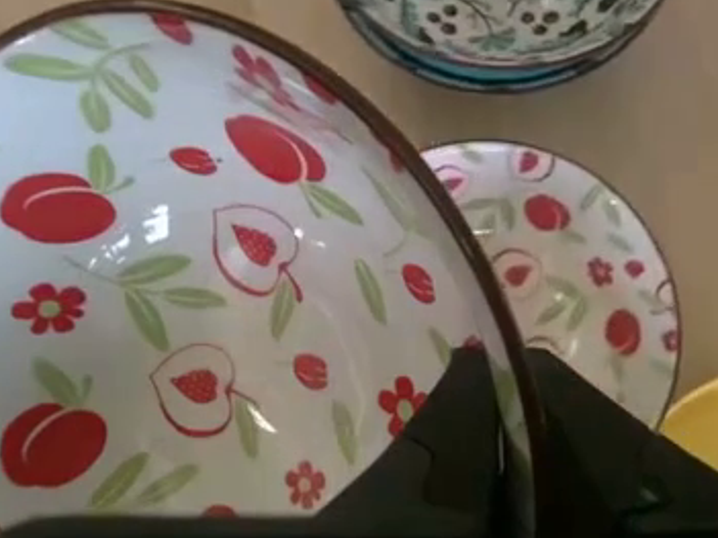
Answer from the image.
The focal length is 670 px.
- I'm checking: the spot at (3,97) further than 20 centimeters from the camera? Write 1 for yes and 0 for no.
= 0
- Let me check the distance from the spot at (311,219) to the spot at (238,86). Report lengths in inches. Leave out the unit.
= 1.1
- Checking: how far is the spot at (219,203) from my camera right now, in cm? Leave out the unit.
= 14.5
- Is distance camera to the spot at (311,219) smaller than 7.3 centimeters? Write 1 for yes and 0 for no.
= 0
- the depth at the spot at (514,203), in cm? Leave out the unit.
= 23.7
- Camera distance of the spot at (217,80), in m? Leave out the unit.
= 0.133
